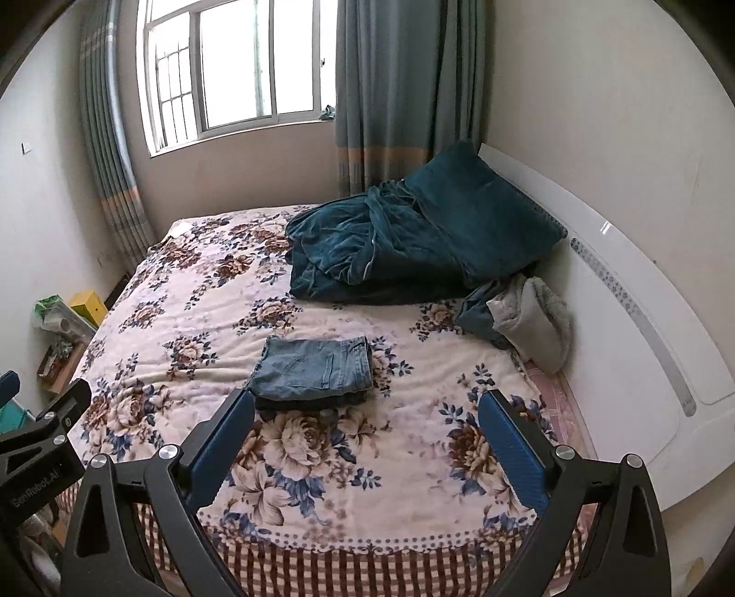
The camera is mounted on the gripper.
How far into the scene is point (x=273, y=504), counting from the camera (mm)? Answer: 480 millimetres
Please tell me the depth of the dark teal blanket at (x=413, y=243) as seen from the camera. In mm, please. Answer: 929 millimetres
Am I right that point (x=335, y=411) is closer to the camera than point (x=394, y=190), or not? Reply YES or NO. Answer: YES
